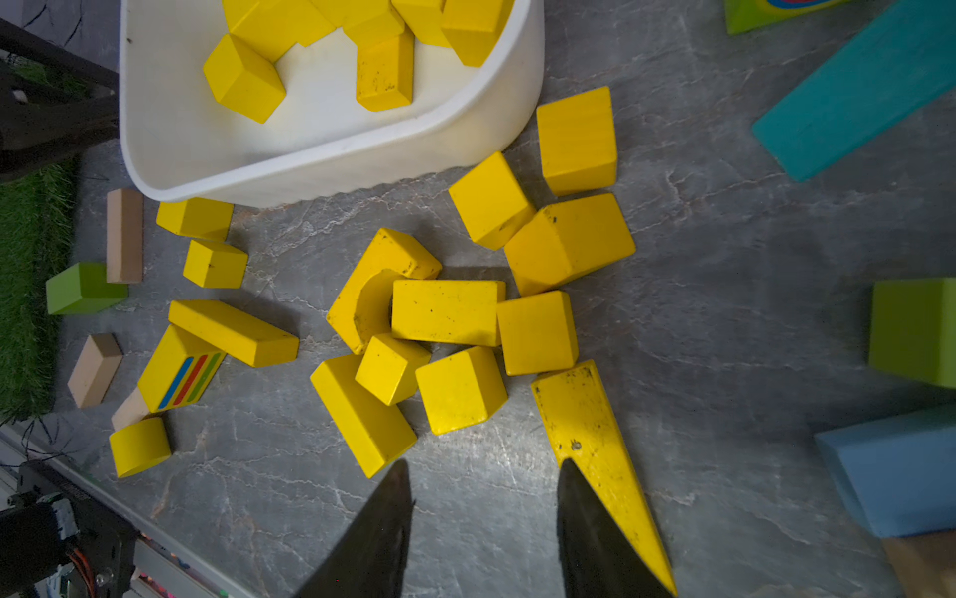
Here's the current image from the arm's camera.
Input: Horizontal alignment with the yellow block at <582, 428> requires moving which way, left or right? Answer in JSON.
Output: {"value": "right"}
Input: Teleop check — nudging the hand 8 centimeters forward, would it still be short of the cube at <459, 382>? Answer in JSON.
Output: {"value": false}
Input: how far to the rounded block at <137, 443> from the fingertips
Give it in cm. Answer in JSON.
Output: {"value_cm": 31}
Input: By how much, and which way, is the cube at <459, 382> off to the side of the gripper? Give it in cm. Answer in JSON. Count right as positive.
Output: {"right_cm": -1}
